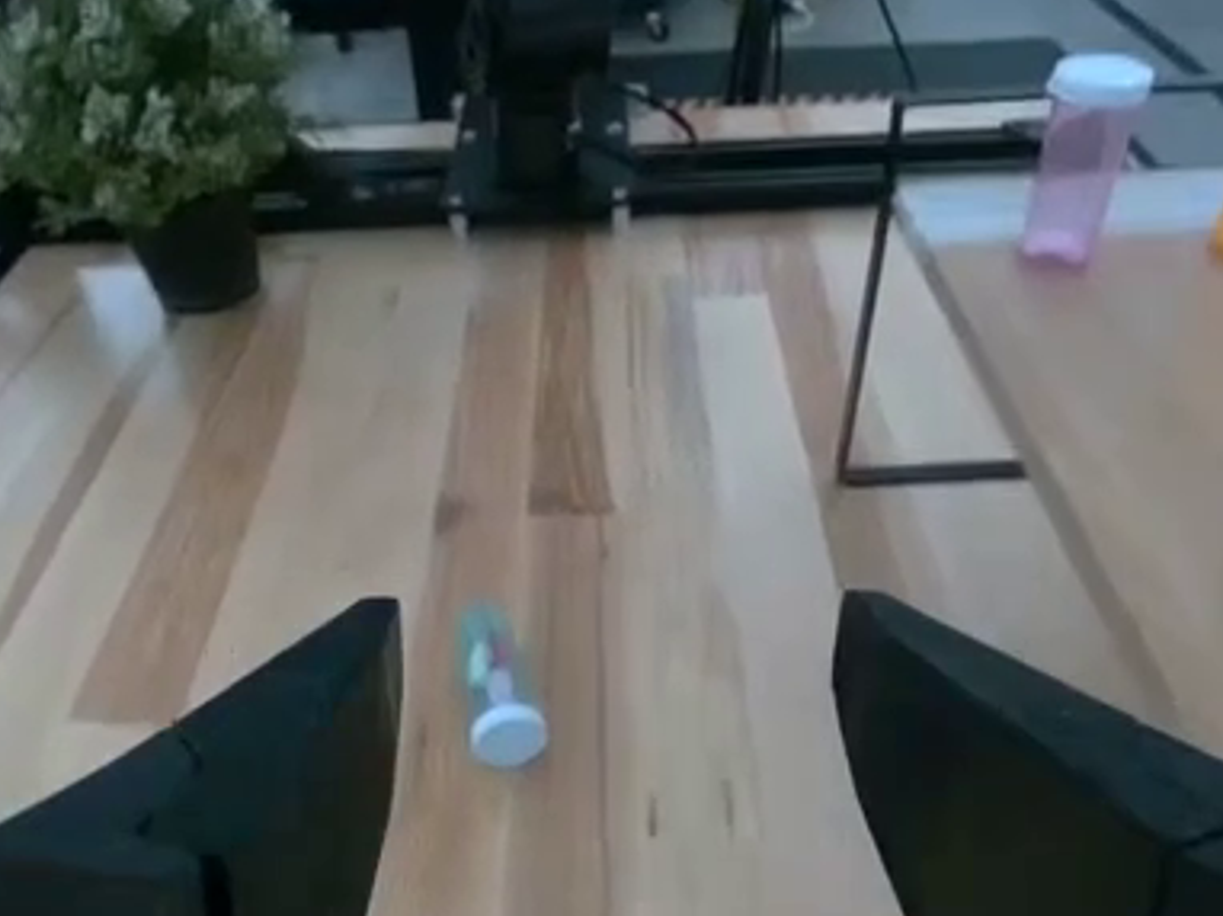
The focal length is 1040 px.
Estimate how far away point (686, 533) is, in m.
0.466
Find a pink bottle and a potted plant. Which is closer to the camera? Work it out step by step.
Pink bottle: at (1099, 84), depth ≈ 30.2 cm
Potted plant: at (132, 46), depth ≈ 50.7 cm
Depths: 30.2 < 50.7
Closer to the camera: pink bottle
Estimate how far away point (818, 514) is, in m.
0.469
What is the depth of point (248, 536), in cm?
48.4
